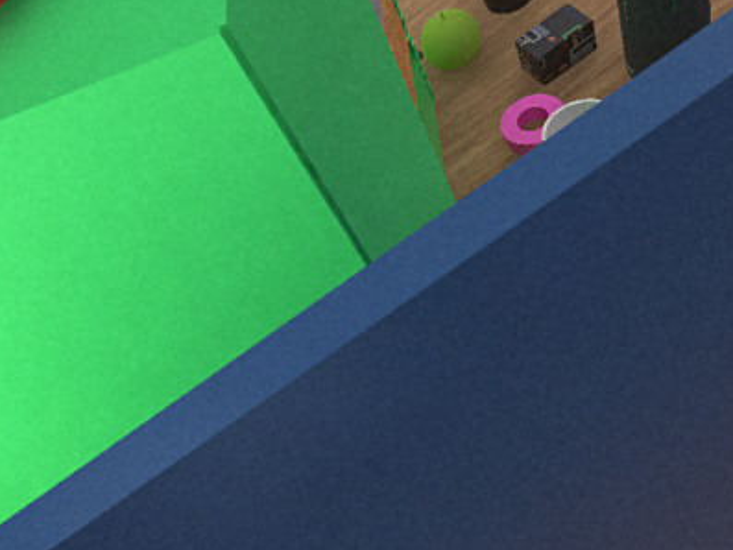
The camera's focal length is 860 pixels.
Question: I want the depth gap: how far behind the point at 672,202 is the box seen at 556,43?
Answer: Around 62.9 cm.

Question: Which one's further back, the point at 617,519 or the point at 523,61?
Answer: The point at 523,61.

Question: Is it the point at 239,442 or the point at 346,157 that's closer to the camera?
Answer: The point at 239,442.

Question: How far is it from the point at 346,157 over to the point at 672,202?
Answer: Around 19.7 cm.

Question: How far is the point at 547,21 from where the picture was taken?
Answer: Around 94.7 cm.

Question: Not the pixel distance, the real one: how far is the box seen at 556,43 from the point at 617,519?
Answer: Around 57.5 cm.

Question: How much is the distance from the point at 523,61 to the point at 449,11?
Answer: Around 9.9 cm.

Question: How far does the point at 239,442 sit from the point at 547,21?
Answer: Around 78.4 cm.

